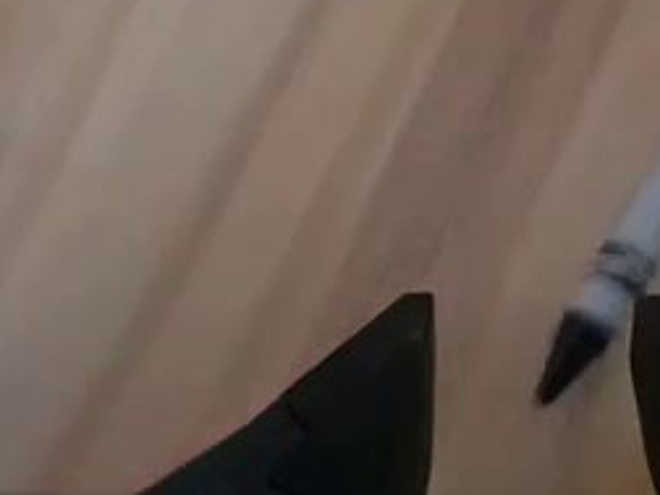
**Question:** Can you tell how far the surface at [381, 171] is from the camera?
(A) 14 cm
(B) 2 cm
(C) 3 cm
(D) 7 cm
**Answer:** A

**Question:** Can you tell how far the surface at [37, 352] is from the camera?
(A) 15 cm
(B) 30 cm
(C) 60 cm
(D) 119 cm
**Answer:** A

**Question:** Can you tell how far the surface at [333, 341] is from the camera?
(A) 40 cm
(B) 23 cm
(C) 14 cm
(D) 67 cm
**Answer:** C

**Question:** Can you tell how far the surface at [226, 417] is from the camera?
(A) 14 cm
(B) 7 cm
**Answer:** A

**Question:** Can you tell how far the surface at [286, 19] is from the camera?
(A) 9 cm
(B) 15 cm
**Answer:** B

**Question:** Can you tell how far the surface at [572, 158] is from the camera?
(A) 6 cm
(B) 13 cm
**Answer:** B

